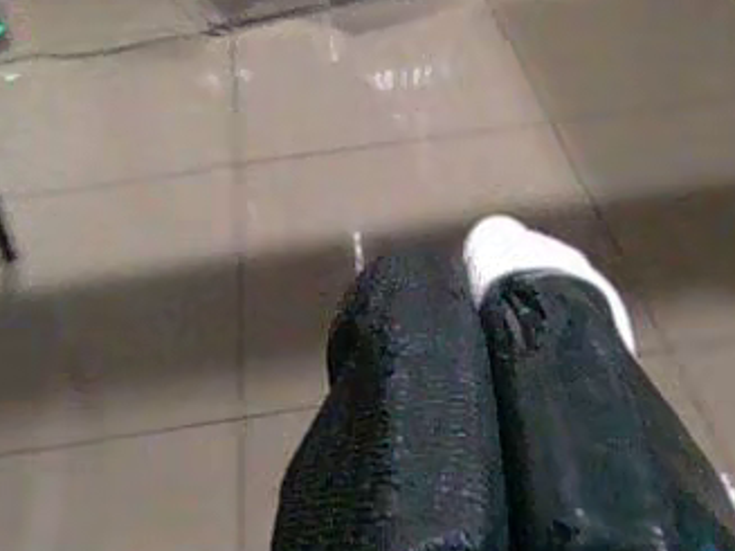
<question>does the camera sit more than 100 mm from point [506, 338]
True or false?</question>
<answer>false</answer>
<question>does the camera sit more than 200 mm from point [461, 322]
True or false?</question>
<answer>false</answer>
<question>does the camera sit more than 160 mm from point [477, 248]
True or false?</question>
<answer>false</answer>
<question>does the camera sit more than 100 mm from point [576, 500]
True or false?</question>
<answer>false</answer>
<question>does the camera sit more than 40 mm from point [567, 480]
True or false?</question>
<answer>true</answer>
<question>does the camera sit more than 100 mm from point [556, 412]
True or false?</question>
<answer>false</answer>
